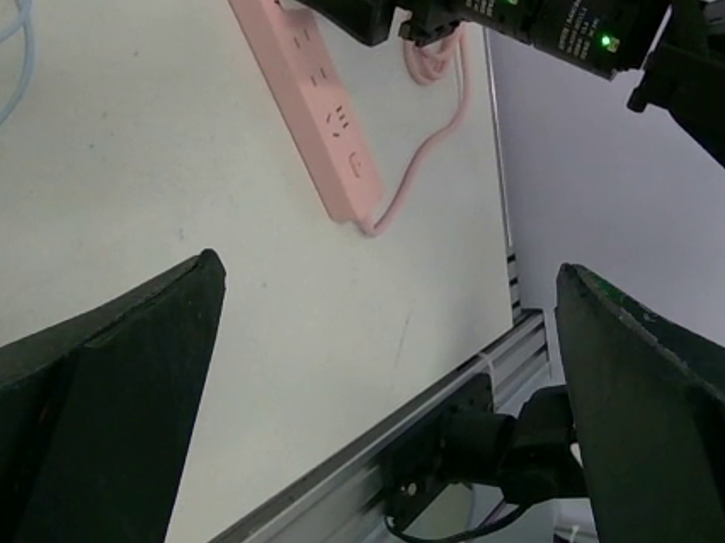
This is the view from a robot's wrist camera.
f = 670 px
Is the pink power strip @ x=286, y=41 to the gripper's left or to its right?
Left
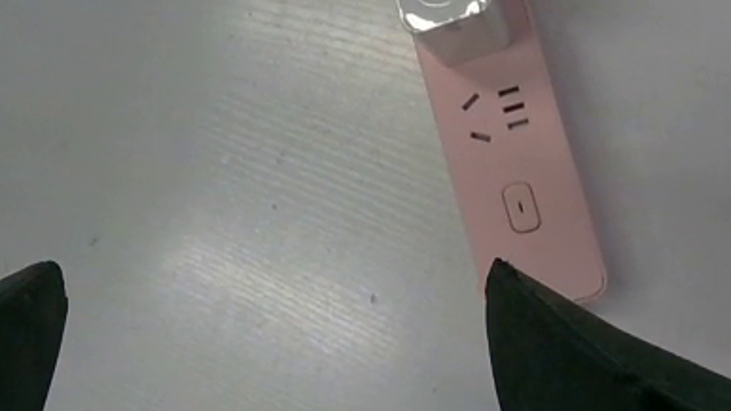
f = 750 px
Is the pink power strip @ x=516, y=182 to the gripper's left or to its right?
Right
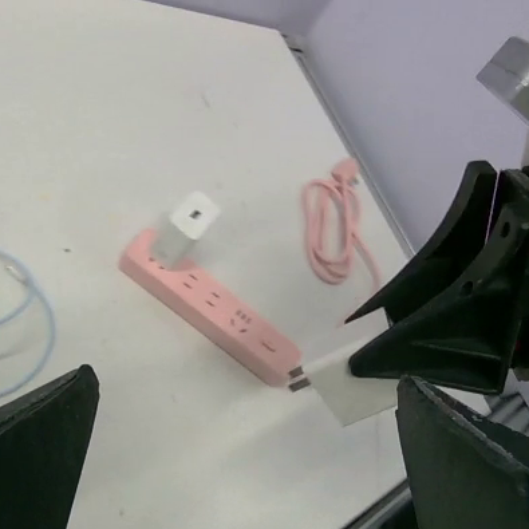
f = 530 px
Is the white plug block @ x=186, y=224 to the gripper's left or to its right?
Left
